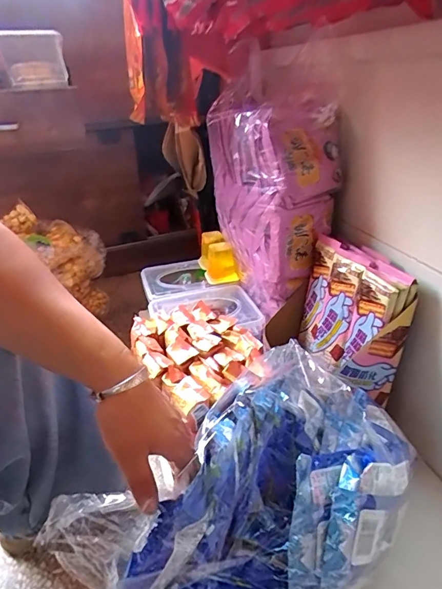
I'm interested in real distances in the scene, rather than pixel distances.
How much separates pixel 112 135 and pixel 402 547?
1.318m

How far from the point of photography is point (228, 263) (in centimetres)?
88.5

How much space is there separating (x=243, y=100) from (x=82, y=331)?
0.626 metres

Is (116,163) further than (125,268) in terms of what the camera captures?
No

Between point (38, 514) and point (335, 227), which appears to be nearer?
point (38, 514)

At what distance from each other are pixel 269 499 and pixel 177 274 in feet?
2.166

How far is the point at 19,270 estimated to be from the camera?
353mm

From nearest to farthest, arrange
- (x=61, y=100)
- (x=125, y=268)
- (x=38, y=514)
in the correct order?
(x=38, y=514), (x=61, y=100), (x=125, y=268)

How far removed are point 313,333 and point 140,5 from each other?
53.4 centimetres

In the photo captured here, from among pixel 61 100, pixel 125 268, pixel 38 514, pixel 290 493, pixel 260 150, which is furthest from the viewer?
pixel 125 268

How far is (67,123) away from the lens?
106.3 cm

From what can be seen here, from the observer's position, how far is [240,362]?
1.769 feet

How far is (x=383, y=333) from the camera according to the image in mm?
545

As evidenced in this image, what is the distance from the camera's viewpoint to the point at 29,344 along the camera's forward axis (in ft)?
1.139

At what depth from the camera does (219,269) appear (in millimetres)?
898

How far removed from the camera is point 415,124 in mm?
498

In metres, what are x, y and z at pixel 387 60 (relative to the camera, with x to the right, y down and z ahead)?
(0.194, -0.273, 0.476)

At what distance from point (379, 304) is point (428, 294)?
63 mm

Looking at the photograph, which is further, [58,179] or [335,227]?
[58,179]

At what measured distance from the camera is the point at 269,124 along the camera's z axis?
0.610 m

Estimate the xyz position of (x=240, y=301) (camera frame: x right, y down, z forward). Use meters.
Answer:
(0.037, 0.014, 0.780)

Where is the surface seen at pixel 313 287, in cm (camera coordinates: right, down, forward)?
(15.4, -1.2, 68.1)

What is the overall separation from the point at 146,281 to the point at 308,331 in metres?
0.371
